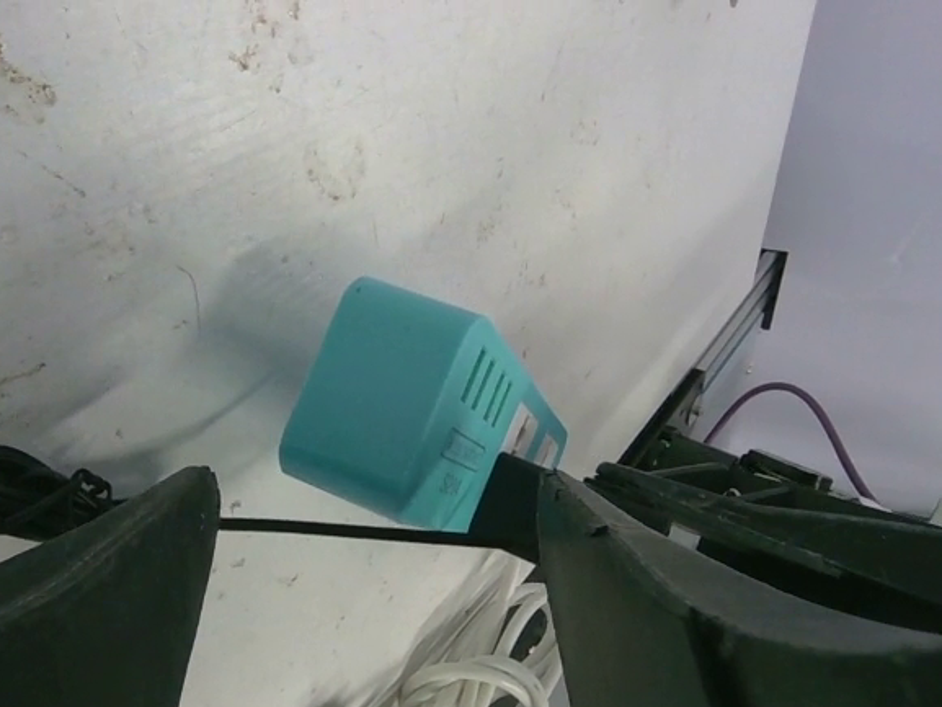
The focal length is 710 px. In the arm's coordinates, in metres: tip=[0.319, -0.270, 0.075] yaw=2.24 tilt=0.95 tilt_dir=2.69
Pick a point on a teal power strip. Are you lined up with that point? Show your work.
Teal power strip: at (420, 400)
Going straight down, the gripper lands at: (375, 480)
Offset right in the image: about 0.011 m
Offset up in the image: about 0.016 m
Image right, in the arm's axes = (cos(yaw), sin(yaw)) = (cos(2.24), sin(2.24)) = (-0.620, 0.784)
Image up, in the arm's axes = (-sin(yaw), cos(yaw)) = (-0.784, -0.620)
Move = offset right * image right + offset up * image up = 0.011 * (-0.620, 0.784) + 0.016 * (-0.784, -0.620) = (-0.019, -0.001) m
New position = tip + move = (0.319, -0.270) + (-0.019, -0.001) = (0.300, -0.271) m
Distance to move = sqrt((-0.019)^2 + (-0.001)^2) = 0.019 m
Lined up (within 0.02 m)? 0.019 < 0.02, so yes
